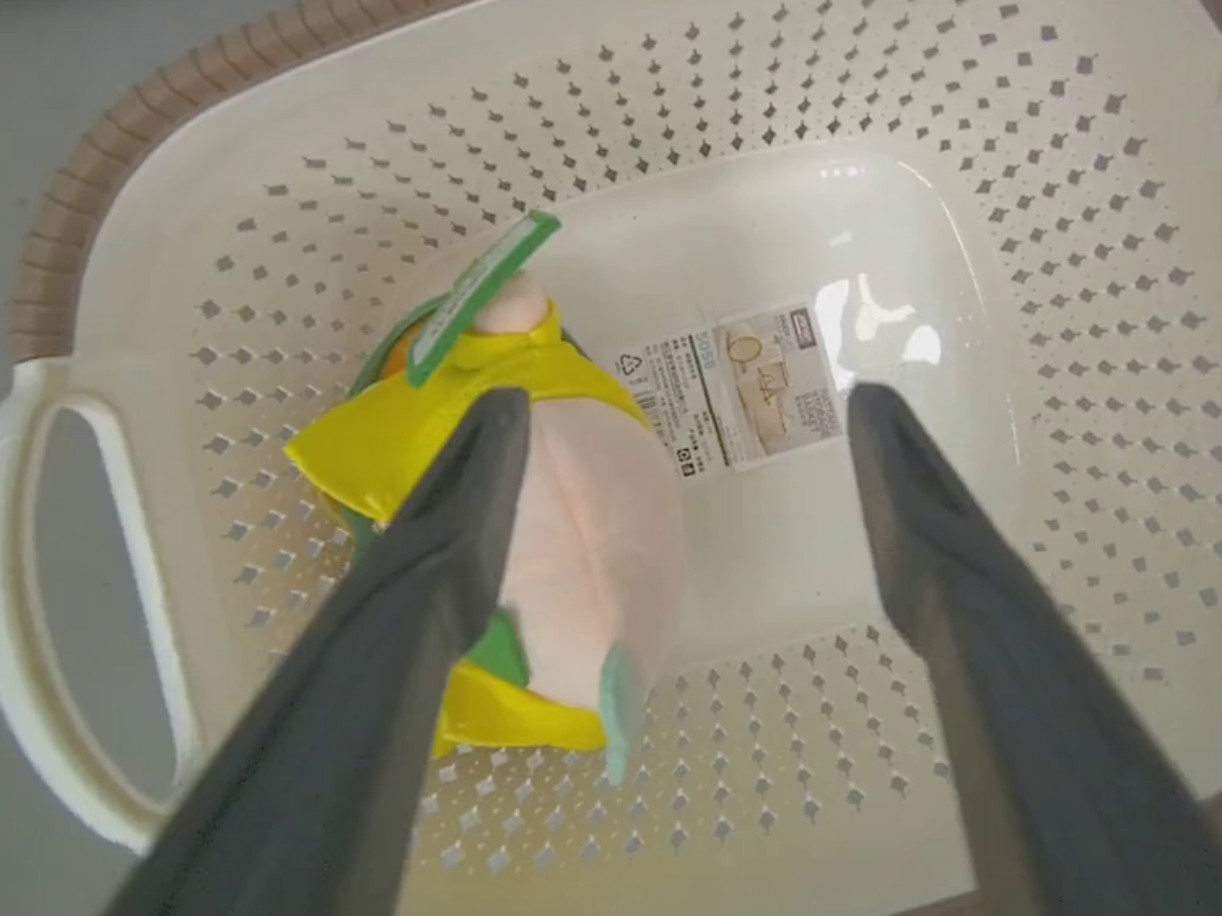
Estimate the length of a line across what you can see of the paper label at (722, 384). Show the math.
Actual size ≈ 5.9 cm
Endpoints: (706, 328), (746, 469)
Apparent size = sqrt((746 - 706)^2 + (469 - 328)^2) = 147 px
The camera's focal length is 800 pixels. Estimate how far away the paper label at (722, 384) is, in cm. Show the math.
Depth = focal length * actual size / apparent size = 800 * 5.9 / 147 = 32.1 cm
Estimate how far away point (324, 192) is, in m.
0.24
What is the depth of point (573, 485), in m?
0.18
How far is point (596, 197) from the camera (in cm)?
31.9
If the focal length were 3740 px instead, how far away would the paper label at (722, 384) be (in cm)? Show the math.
Depth = focal length * actual size / apparent size = 3740 * 5.9 / 147 = 150.1 cm
